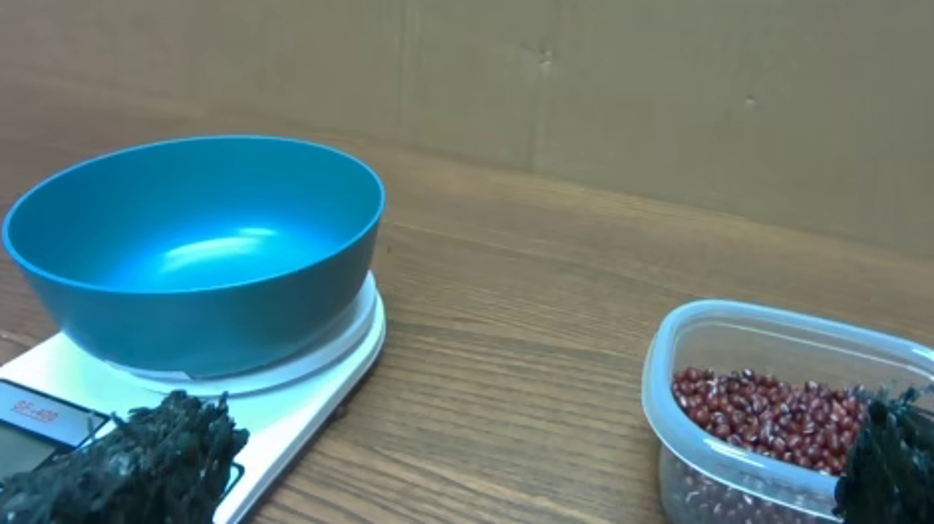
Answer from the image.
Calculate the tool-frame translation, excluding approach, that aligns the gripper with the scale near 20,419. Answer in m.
Left by 0.237 meters, down by 0.139 meters

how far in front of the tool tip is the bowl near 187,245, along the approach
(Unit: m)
About 0.260 meters

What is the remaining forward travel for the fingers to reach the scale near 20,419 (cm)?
About 14.5 centimeters

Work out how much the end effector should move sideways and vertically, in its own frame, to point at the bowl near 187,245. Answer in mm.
Left by 215 millimeters, down by 113 millimeters

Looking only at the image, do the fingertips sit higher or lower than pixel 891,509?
Higher

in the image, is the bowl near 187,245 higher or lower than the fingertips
Higher

